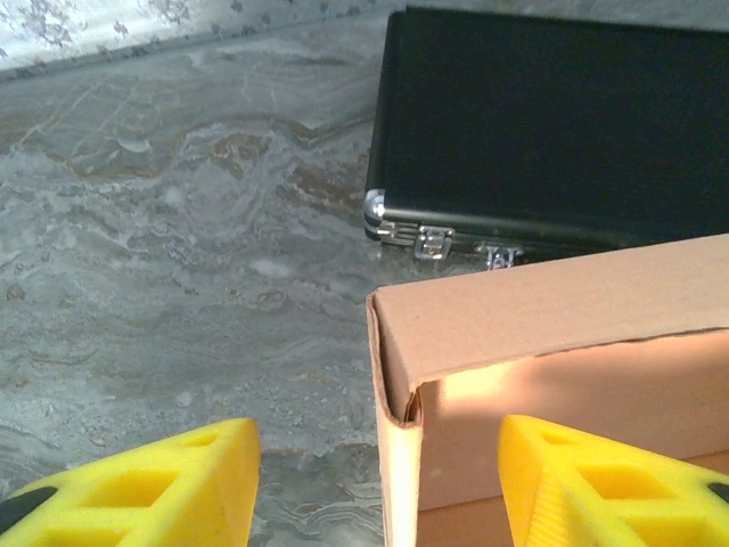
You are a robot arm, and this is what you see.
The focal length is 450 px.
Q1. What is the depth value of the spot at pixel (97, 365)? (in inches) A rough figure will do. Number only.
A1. 13

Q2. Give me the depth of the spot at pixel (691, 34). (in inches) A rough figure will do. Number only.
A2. 14

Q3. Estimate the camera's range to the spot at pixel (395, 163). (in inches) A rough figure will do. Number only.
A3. 12

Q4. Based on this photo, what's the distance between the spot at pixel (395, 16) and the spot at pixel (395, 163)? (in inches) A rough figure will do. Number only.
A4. 6

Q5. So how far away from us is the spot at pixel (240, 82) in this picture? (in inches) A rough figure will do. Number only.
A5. 17

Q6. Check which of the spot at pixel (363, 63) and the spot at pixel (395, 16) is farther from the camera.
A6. spot at pixel (363, 63)

